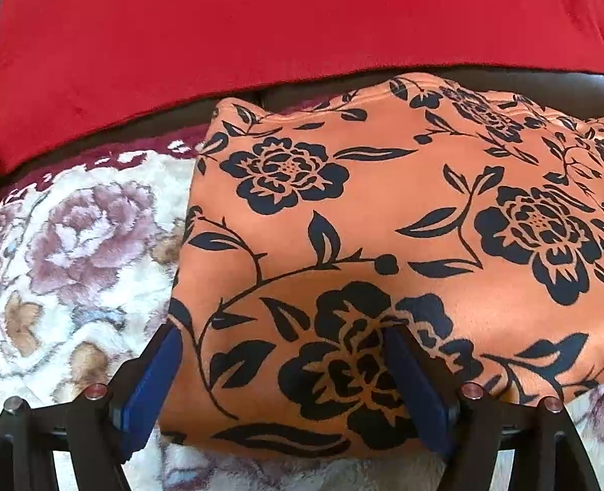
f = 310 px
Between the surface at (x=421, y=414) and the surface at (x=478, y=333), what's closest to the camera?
surface at (x=421, y=414)
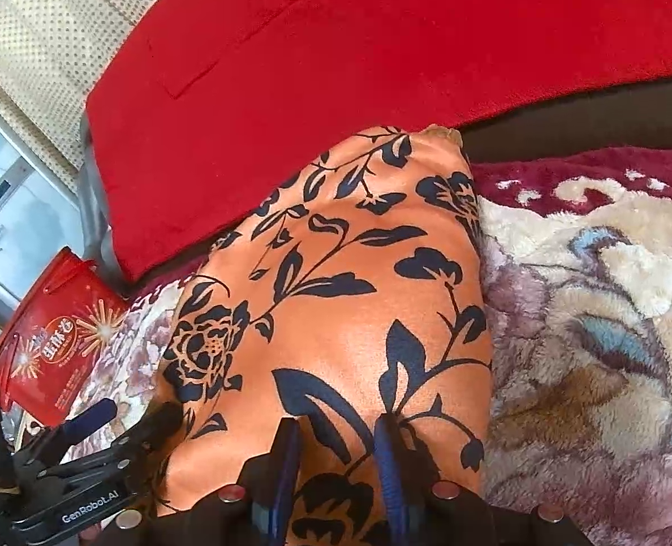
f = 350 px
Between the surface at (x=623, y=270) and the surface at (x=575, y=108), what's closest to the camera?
surface at (x=623, y=270)
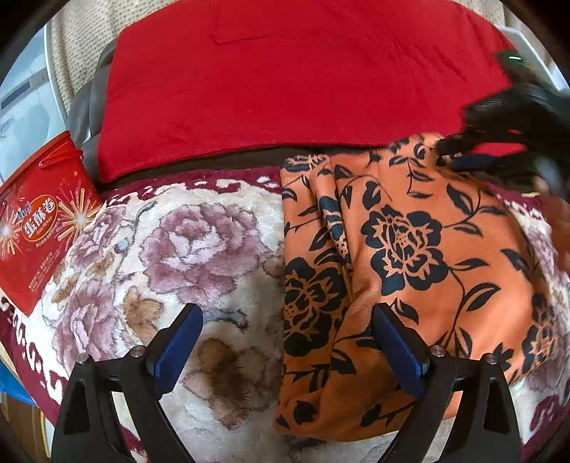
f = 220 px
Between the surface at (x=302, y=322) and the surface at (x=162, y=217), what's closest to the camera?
surface at (x=302, y=322)
